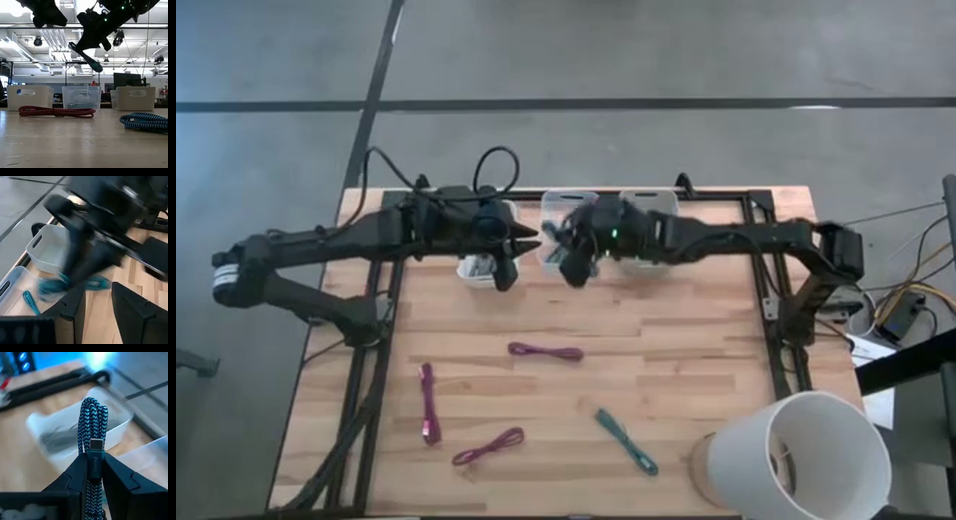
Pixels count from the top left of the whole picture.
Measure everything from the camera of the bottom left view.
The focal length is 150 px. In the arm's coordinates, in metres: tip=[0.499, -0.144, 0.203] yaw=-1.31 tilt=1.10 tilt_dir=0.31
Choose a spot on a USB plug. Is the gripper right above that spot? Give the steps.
USB plug: at (95, 446)
Spot straight below the gripper: (97, 461)
Offset right in the image ≈ -0.001 m
Offset up in the image ≈ -0.002 m
Image right, in the arm's axes = (cos(yaw), sin(yaw)) = (cos(-1.31), sin(-1.31)) = (0.258, -0.966)
Image up, in the arm's axes = (-sin(yaw), cos(yaw)) = (0.966, 0.258)
Move = offset right × image right + offset up × image up = -0.001 × (0.258, -0.966) + (-0.002) × (0.966, 0.258) = (-0.002, 0.000) m
Goal = tip + move = (0.499, -0.144) + (-0.002, 0.000) = (0.497, -0.144) m
Distance to move = √((-0.002)² + 0.000²) = 0.002 m
Lined up (within 0.02 m)? 0.002 < 0.02, so yes
